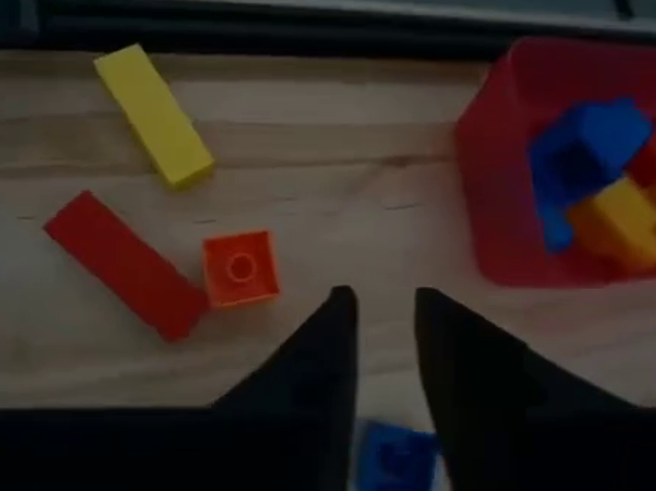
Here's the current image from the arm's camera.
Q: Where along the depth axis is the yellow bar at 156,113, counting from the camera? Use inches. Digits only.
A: 9.1
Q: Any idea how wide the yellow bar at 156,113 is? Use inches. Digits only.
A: 1.0
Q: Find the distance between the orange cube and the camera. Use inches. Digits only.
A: 8.6
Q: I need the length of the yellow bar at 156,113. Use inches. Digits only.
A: 2.9
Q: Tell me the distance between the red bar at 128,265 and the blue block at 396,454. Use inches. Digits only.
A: 6.0
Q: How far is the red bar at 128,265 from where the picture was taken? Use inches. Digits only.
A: 8.3
